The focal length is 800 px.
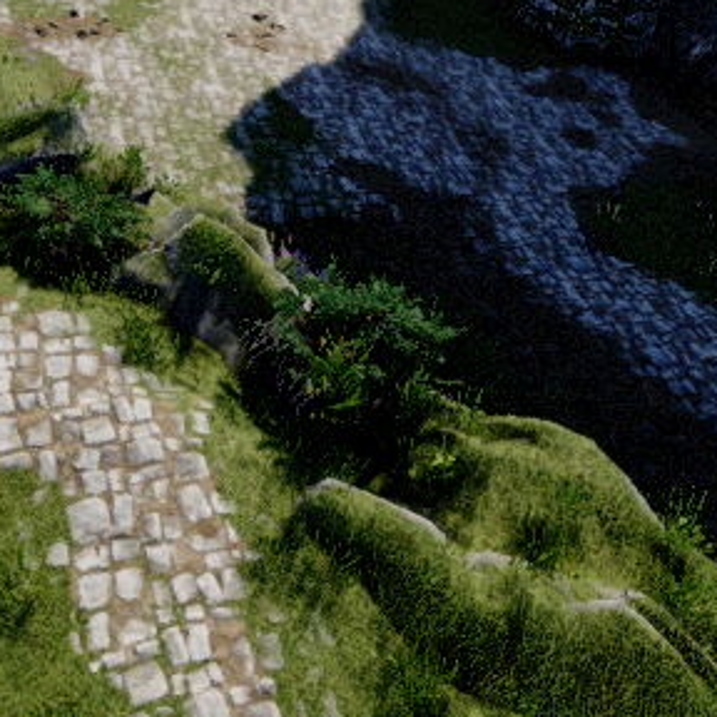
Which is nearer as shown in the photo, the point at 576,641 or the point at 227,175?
the point at 576,641

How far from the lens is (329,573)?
8.29 m

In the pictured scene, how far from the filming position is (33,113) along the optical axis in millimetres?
11965

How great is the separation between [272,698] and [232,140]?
12.7m

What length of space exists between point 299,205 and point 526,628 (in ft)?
34.0

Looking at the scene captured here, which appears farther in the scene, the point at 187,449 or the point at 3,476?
the point at 187,449

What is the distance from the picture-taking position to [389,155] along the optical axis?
18398 millimetres

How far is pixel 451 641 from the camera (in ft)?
26.3

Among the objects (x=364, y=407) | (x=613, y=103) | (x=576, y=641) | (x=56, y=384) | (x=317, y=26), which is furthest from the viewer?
(x=613, y=103)

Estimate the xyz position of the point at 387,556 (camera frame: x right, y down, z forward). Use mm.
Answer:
(255, 2012, 8352)

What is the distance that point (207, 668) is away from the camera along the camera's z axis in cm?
733

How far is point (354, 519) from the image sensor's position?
853 centimetres

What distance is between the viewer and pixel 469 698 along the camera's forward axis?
7.81m

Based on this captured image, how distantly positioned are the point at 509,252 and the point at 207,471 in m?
10.4

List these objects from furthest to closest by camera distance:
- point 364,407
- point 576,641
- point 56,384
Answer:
point 364,407
point 56,384
point 576,641

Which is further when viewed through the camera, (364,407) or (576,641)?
(364,407)

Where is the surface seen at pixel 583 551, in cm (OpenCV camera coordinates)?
(244, 210, 916)

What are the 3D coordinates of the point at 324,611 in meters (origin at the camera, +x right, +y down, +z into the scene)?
(-0.37, 2.47, 8.01)

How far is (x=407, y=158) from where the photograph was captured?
1861 centimetres

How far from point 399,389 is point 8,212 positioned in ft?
20.3

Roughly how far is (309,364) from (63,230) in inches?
150

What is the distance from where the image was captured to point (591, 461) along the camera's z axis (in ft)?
32.1

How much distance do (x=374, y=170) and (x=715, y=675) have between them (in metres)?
12.4
